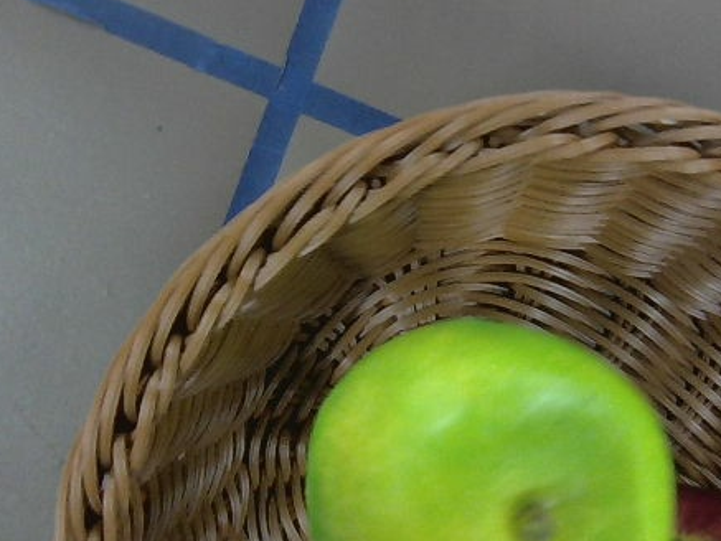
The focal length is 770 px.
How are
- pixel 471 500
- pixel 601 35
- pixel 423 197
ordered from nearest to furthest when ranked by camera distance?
pixel 471 500
pixel 423 197
pixel 601 35

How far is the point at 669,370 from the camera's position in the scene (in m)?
0.25

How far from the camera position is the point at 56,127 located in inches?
9.06

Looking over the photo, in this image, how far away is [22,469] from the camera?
24.7 centimetres

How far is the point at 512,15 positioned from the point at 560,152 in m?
0.07

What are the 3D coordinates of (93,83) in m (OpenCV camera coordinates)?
(-0.078, -0.055, 0.229)

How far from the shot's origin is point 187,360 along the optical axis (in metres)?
0.18

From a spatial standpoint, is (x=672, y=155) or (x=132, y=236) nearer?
(x=672, y=155)

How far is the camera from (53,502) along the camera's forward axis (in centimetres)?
24.9

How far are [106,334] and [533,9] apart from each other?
16.4 cm

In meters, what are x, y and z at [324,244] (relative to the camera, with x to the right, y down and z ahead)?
(-0.008, -0.006, 0.179)

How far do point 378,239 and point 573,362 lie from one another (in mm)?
62

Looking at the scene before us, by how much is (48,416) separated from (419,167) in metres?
0.15

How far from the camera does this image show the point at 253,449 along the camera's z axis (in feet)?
0.78

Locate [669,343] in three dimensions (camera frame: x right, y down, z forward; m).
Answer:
(0.100, 0.024, 0.245)

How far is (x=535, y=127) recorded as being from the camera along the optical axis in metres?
0.18

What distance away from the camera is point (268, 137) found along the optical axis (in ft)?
0.77

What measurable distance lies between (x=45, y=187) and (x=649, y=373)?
0.20 meters

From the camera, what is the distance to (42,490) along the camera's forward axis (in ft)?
0.81

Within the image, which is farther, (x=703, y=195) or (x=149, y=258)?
(x=149, y=258)

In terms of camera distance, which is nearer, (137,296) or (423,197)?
(423,197)

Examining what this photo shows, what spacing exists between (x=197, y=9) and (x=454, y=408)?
14.1 cm

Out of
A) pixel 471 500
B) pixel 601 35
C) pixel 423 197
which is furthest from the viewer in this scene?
pixel 601 35
